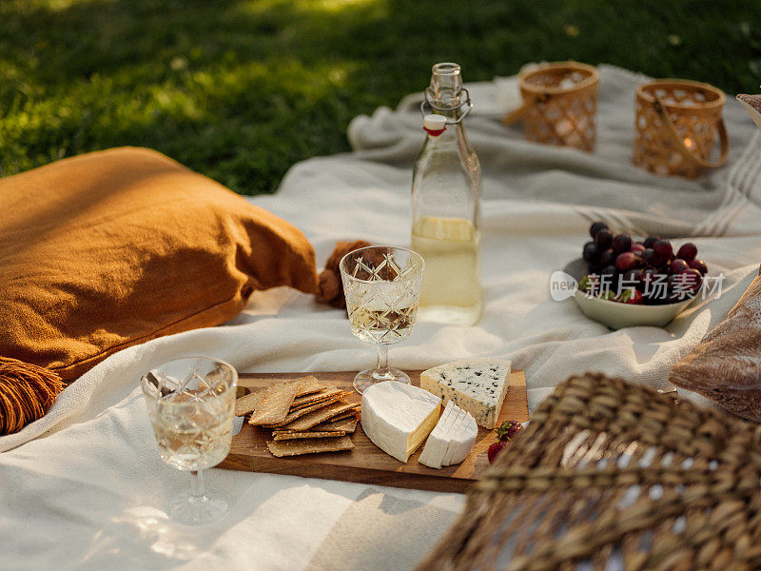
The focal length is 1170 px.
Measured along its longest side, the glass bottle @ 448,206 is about 0.3 metres.
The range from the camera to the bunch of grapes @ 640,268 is 1.4 metres.
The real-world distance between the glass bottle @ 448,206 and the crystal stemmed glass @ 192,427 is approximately 0.5 metres.
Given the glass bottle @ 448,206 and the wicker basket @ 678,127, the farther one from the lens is the wicker basket.
